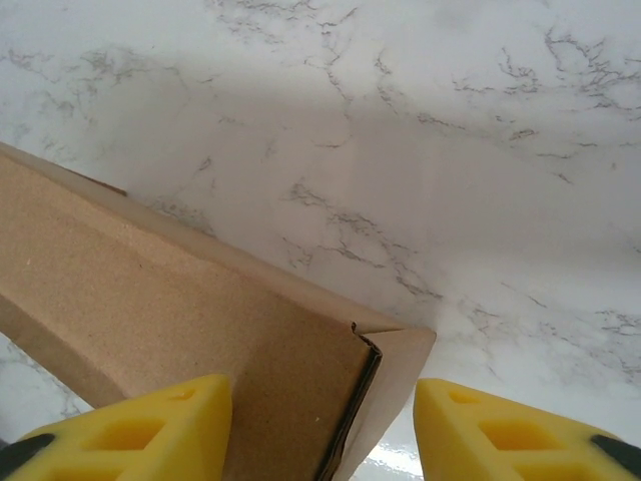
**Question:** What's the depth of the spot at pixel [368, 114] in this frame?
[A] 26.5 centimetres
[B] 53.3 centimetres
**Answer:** A

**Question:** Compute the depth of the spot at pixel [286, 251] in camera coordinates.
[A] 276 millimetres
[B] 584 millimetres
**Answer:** A

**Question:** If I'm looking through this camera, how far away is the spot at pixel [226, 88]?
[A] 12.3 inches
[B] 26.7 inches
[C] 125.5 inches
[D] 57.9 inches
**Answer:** A

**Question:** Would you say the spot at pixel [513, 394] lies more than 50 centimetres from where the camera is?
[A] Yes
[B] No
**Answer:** B

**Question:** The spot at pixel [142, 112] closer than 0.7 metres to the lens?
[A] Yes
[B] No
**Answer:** A

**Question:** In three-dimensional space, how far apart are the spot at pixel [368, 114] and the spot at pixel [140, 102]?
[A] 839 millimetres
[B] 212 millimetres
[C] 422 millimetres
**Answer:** B

